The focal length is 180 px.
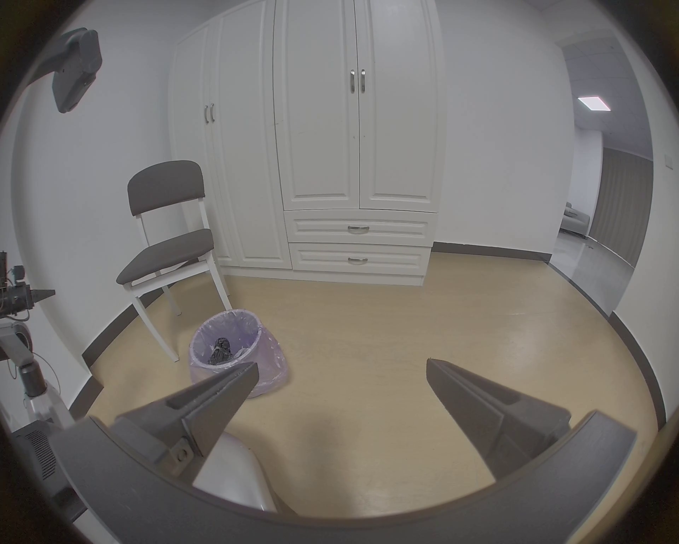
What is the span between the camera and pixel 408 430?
42.1cm

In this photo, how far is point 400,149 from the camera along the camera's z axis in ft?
2.32

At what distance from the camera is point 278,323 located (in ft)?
2.76

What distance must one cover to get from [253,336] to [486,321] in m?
1.05

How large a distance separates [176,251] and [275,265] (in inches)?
24.57

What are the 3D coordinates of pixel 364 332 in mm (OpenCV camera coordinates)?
(112, 263, 782)

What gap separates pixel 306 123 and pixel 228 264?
1015 millimetres

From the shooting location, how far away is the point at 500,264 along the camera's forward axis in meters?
1.27

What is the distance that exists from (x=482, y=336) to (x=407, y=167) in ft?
2.80

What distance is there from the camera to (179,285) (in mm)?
1136

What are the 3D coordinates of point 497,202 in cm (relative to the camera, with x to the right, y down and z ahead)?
(129.8, -57.1, 116.2)

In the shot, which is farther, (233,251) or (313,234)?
(233,251)

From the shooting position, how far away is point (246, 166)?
82.7cm

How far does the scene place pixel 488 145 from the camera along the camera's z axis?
965 millimetres

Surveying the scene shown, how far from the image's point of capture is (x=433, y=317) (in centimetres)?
82.7

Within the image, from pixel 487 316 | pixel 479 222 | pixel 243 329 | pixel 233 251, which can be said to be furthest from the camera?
pixel 479 222

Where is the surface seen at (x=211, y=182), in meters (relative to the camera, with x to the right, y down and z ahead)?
(-0.755, -0.533, 0.884)

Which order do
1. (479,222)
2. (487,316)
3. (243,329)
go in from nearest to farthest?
(243,329) < (487,316) < (479,222)

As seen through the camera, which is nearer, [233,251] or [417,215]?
[417,215]

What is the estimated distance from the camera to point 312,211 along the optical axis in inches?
35.97

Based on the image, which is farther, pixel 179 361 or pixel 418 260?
pixel 418 260

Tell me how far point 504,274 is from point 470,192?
0.69 metres

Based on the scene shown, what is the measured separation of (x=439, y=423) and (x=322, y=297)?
2.562 ft
